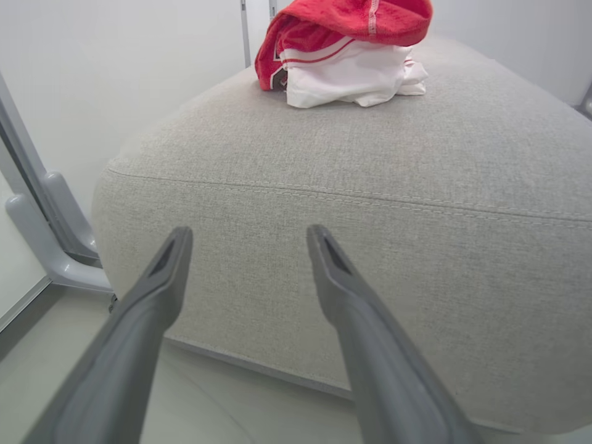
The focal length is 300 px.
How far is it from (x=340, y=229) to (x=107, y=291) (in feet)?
1.58

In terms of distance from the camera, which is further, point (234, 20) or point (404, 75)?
point (234, 20)

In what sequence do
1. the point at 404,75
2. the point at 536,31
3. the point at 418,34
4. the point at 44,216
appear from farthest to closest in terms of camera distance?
the point at 536,31 → the point at 44,216 → the point at 404,75 → the point at 418,34

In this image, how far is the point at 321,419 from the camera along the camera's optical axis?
413 mm

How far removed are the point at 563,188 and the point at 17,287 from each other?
2.335ft

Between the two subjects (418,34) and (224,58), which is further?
(224,58)

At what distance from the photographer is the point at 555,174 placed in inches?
8.98

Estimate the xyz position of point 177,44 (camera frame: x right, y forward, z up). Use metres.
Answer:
(-0.340, 0.813, 0.518)

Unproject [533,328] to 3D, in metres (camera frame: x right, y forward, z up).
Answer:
(0.164, 0.226, -0.074)

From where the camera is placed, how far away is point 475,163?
0.24m

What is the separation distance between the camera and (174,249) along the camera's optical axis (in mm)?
90

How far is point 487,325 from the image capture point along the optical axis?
9.15 inches

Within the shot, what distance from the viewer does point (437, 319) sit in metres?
0.24

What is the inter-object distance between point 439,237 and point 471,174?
0.05 metres

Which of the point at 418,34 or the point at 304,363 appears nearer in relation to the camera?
the point at 418,34

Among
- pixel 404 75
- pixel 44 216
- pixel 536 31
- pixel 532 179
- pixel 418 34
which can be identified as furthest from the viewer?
pixel 536 31

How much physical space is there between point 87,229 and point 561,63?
1444 millimetres

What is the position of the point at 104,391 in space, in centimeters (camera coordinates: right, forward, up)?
(-3.6, 5.2, -3.2)

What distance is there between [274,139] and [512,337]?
0.24m

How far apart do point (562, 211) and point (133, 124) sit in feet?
2.54

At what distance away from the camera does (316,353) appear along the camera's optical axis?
304 millimetres

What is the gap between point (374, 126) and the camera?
279 millimetres

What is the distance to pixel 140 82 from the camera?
685 mm
